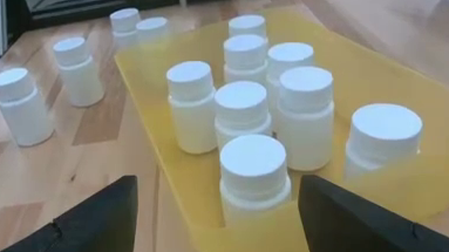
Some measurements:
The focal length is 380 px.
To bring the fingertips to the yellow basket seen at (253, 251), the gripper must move 2.5 cm to the right, 7.4 cm down and 6.4 cm forward.
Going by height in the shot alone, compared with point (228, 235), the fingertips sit higher.
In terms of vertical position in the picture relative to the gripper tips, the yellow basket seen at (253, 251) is further down.
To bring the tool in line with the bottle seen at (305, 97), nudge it right.
